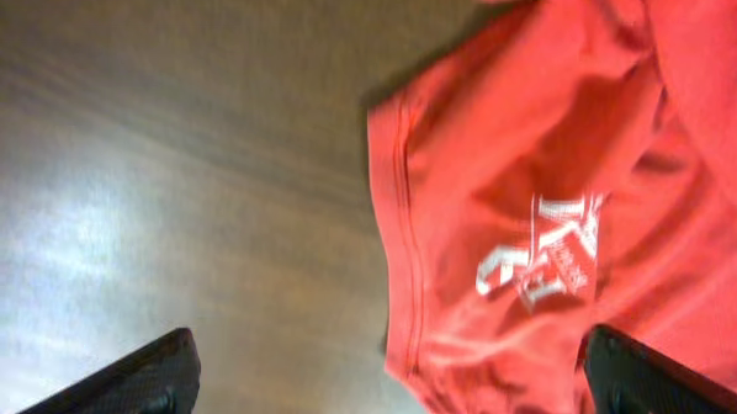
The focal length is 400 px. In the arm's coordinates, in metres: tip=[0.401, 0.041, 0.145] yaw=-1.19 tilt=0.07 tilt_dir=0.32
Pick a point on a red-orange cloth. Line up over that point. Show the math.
Red-orange cloth: at (579, 150)
Spot straight below the gripper: (394, 165)
Gap right in the image ≈ 0.110 m
Gap up in the image ≈ 0.010 m
Image right, in the arm's axes = (cos(yaw), sin(yaw)) = (cos(-1.19), sin(-1.19)) = (0.372, -0.928)
Image up, in the arm's axes = (-sin(yaw), cos(yaw)) = (0.928, 0.372)
Move = gap right · image right + gap up · image up = 0.110 · (0.372, -0.928) + 0.010 · (0.928, 0.372) = (0.050, -0.098) m
Target = tip + move = (0.401, 0.041) + (0.050, -0.098) = (0.451, -0.057) m
Length of the move = √(0.050² + (-0.098)²) = 0.110 m
Lined up before moving (within 0.02 m)? 0.110 ≥ 0.02, so no
